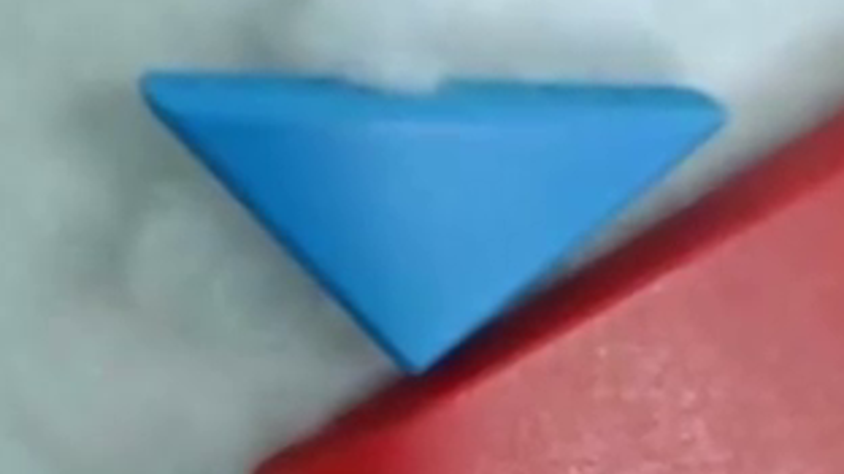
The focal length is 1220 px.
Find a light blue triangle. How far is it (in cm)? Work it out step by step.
Pixel: (436, 188)
Opposite edges: (424, 367), (433, 88)
Apparent size = √((433 - 424)² + (367 - 88)²) = 279 px
True size ≈ 2.4 cm
Distance from the camera = focal length · true size / apparent size = 1220 · 2.4 / 279 = 10.5 cm
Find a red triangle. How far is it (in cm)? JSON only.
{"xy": [747, 418], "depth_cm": 11.1}
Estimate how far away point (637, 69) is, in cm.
10.7
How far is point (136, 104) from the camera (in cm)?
10.7
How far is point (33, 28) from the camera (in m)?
0.10
